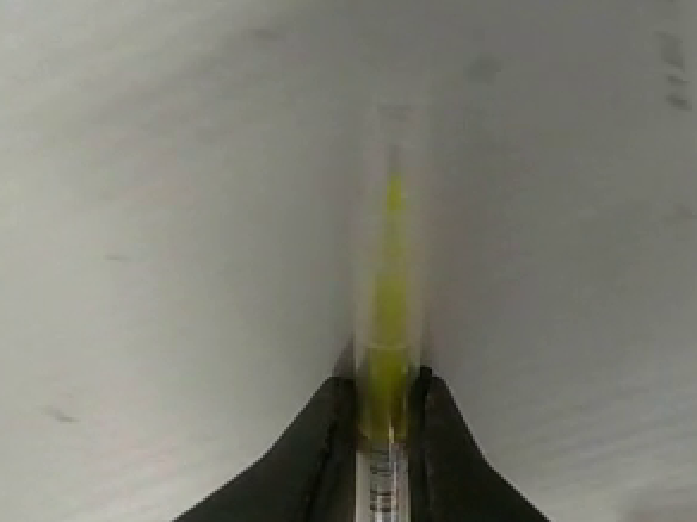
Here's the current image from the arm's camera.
From this vantage point, how far off is point column 669, row 396? Roughly is fine. Tell me briefly.

About 15 centimeters.

Am I right that point column 650, row 470 is closer to the camera than point column 588, row 87, or not? (Y/N)

N.

Guess how far point column 490, row 284 is from the lens. Roughly is fine. Tell me briefly.

Roughly 13 centimeters.

Depth estimate for point column 438, row 146, please. Roughly is fine. Tell me briefly.

Roughly 12 centimeters.

How far does point column 189, row 110 lie from the point of view of this shot? Roughly is fine. Tell me briefly.

12 centimeters or so.

What's the range from the camera to point column 192, row 115? Roughly is fine. Answer in a sentence.

I'd say 12 centimeters.

Report the point-to-point distance between point column 669, row 396 and point column 438, row 146. Roughly is fine. Tell me briefly.

Looks like 6 centimeters.

